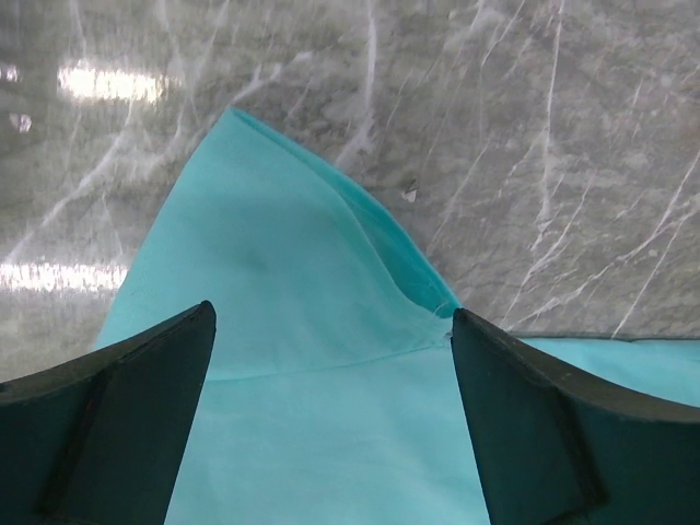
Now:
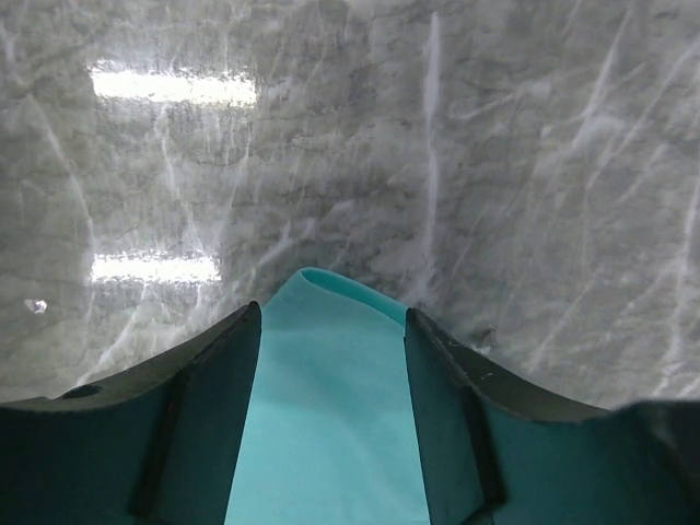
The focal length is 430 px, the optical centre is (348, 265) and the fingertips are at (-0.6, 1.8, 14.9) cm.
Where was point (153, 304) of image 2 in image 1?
[136, 131]
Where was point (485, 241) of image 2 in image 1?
[410, 100]
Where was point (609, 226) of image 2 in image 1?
[497, 99]
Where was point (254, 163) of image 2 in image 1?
[233, 8]
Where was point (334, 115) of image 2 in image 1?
out of view
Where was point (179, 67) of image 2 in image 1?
out of view
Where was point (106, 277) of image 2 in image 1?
[94, 98]
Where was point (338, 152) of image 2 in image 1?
[301, 8]
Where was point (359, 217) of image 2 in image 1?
[315, 67]
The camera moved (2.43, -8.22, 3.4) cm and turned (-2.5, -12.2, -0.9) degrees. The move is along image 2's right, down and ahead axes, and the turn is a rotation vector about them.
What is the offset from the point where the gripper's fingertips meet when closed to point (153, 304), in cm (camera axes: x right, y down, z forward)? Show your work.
In image 1: (136, 131)
Lens distortion: small
Without the rotation = (136, 131) rotated by (2.5, 12.2, 0.9) degrees = (240, 119)
Disparity in y = 119 - 304 = -185 px
Pixels from centre = 119 - 265 = -146 px
Depth = (focal length * move down - pixels from centre * move ahead) / disparity = (430 * (-8.22) - (-146) * 3.4) / (-185) = (-3534.6 - (-496.4)) / (-185) = -3038.2 / (-185) = 16.4 cm
Right of the camera = (x - centre x) * depth / focal length = (153 - 348) * 16.4 / 430 = -7.4 cm
Down from the camera = (y - centre y) * depth / focal length = (304 - 265) * 16.4 / 430 = 1.5 cm
Offset = (right, down, depth) - fingertips = (-7.4, 1.5, 16.4) - (-0.6, 1.8, 14.9) = (-6.8, -0.3, 1.5) cm
Between the fingers? no
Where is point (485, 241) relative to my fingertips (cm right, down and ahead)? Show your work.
In image 1: (410, 100)
Lens distortion: small
Without the rotation = (410, 100) rotated by (2.5, 12.2, 0.9) degrees = (513, 70)
Disparity in y = 70 - 241 = -171 px
Pixels from centre = 70 - 265 = -195 px
Depth = (focal length * move down - pixels from centre * move ahead) / disparity = (430 * (-8.22) - (-195) * 3.4) / (-171) = (-3534.6 - (-663)) / (-171) = -2871.6 / (-171) = 16.8 cm
Right of the camera = (x - centre x) * depth / focal length = (485 - 348) * 16.8 / 430 = 5.4 cm
Down from the camera = (y - centre y) * depth / focal length = (241 - 265) * 16.8 / 430 = -0.9 cm
Offset = (right, down, depth) - fingertips = (5.4, -0.9, 16.8) - (-0.6, 1.8, 14.9) = (6.0, -2.7, 1.9) cm
Between the fingers? no
